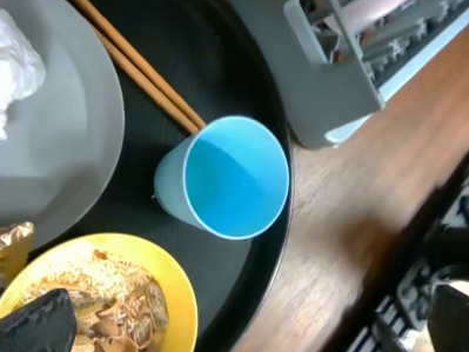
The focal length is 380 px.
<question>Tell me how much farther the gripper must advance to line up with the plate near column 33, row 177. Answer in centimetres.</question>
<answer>15.6 cm.</answer>
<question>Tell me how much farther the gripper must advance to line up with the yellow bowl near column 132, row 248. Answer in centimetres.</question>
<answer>13.6 cm.</answer>
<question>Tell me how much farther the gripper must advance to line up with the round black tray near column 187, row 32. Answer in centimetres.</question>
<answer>27.5 cm.</answer>
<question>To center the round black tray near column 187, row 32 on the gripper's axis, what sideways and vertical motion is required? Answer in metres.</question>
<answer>Left: 0.058 m, then up: 0.036 m.</answer>
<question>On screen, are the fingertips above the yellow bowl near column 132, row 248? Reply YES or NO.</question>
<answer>NO.</answer>
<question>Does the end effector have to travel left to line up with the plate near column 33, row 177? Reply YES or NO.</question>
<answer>YES.</answer>
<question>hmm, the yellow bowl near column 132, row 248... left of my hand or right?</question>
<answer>Left.</answer>
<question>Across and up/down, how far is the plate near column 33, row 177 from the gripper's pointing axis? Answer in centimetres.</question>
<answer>Left: 14.8 cm, then down: 4.2 cm.</answer>
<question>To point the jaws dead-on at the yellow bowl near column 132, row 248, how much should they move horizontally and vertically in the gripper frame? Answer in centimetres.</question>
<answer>Left: 8.2 cm, then down: 8.6 cm.</answer>
